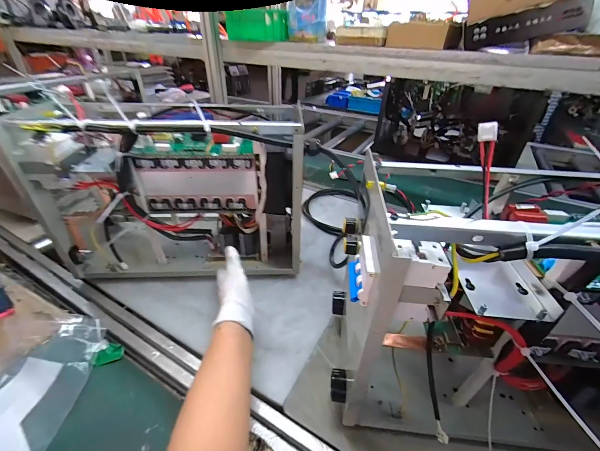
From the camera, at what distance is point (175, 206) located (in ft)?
1.689

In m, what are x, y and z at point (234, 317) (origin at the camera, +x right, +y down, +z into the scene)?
(-0.091, 0.128, 0.386)

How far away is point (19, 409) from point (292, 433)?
35.0 centimetres

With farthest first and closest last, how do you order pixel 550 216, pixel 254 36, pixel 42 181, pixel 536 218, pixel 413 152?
pixel 413 152
pixel 254 36
pixel 42 181
pixel 550 216
pixel 536 218

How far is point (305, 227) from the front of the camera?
757 mm

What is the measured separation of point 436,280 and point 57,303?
62.5 centimetres

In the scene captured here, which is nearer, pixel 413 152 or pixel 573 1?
pixel 573 1

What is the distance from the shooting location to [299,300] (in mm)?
545

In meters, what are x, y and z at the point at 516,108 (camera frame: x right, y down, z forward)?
(0.722, -0.391, 0.928)

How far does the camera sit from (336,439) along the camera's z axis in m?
0.359

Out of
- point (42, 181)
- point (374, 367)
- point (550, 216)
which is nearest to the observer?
point (550, 216)

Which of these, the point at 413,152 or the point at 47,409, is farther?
the point at 413,152

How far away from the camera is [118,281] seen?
594 mm

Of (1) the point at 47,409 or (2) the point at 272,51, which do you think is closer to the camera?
(1) the point at 47,409

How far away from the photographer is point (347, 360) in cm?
44.0

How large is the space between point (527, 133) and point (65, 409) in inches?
50.87

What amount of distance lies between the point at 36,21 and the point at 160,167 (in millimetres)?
1824

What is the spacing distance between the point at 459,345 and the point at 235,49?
972mm

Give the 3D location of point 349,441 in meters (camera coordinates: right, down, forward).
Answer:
(0.064, 0.277, 0.357)

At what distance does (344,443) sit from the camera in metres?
0.355

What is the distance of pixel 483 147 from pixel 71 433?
548 millimetres

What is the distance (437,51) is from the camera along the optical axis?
0.619 m

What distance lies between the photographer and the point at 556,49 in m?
0.550
